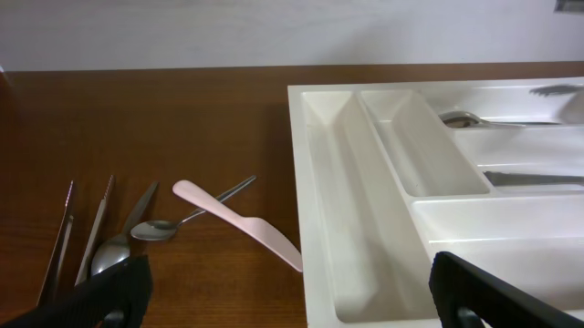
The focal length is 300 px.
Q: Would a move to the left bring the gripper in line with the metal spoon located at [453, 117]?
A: no
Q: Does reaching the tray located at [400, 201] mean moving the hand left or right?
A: right
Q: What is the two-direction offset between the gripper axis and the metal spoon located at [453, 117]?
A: right by 23.3 cm and down by 5.4 cm
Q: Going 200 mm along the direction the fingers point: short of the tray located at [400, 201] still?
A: no
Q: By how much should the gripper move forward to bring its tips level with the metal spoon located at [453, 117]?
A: 34.6 cm
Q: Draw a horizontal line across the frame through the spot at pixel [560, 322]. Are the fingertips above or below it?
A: above
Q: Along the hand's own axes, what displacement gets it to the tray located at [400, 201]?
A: right by 9.5 cm, down by 7.2 cm and forward by 14.9 cm
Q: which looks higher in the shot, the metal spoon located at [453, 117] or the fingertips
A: the metal spoon located at [453, 117]
